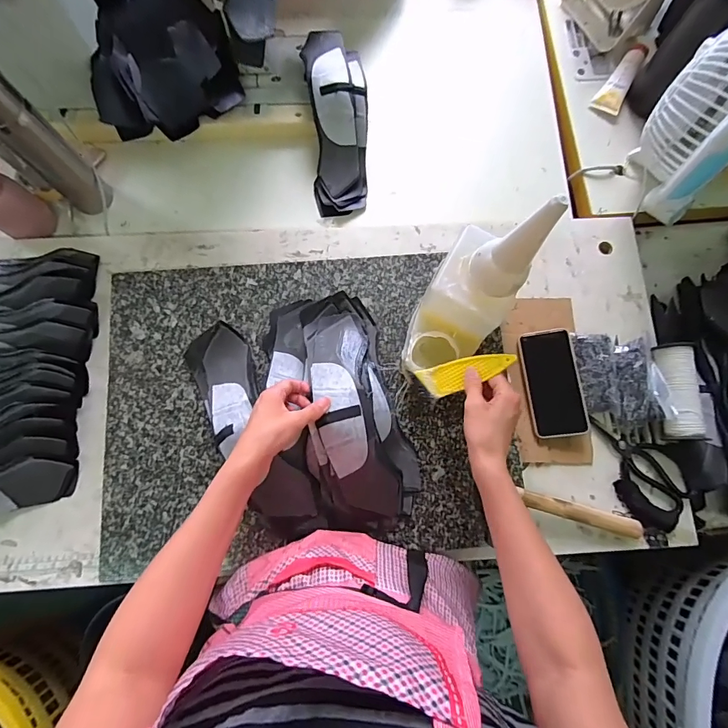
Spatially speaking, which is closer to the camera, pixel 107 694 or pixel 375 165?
pixel 107 694

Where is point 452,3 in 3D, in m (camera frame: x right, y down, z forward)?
(0.185, -0.755, 0.848)

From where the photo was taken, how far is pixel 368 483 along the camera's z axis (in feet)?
1.757

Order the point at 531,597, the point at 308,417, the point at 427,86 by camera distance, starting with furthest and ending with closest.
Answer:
the point at 427,86 → the point at 308,417 → the point at 531,597

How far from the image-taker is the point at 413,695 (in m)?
0.223

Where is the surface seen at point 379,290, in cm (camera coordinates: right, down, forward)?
(2.5, -11.7, 64.5)

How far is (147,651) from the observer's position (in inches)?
13.28

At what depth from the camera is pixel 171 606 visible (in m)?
0.359

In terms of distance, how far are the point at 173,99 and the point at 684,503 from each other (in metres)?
1.039

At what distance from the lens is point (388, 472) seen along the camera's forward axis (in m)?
0.534

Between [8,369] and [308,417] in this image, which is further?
[8,369]

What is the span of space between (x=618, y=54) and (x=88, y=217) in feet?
3.356

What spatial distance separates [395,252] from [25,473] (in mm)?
633

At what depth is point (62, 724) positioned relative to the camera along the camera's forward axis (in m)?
0.295

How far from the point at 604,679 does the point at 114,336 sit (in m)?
0.714

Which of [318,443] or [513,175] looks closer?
[318,443]

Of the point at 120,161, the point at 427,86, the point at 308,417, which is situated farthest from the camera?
the point at 427,86

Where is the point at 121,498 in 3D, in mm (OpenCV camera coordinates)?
(-341, 190, 570)

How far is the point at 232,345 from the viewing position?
574 mm

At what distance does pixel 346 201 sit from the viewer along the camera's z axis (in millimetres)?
706

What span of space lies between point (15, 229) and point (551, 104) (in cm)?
97.0

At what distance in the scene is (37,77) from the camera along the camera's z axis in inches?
25.90

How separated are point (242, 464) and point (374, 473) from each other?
18.0cm
